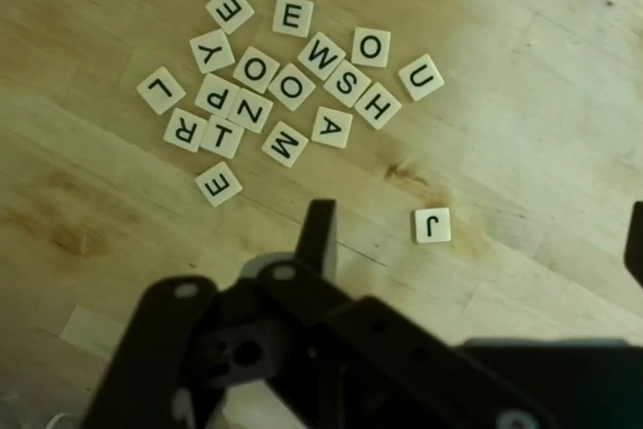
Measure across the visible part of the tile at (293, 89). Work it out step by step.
Real span ≈ 1.9 cm
Opposite edges: (277, 74), (304, 99)
Apparent span = √((304 - 277)² + (99 - 74)²) = 37 px
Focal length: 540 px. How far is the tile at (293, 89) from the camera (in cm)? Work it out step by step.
Depth = focal length · real span / apparent span = 540 · 1.9 / 37 = 27.7 cm
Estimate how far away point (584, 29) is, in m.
0.286
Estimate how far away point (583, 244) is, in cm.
30.1
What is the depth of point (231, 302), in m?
0.113
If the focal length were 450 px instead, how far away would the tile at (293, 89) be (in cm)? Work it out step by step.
Depth = focal length · real span / apparent span = 450 · 1.9 / 37 = 23.1 cm
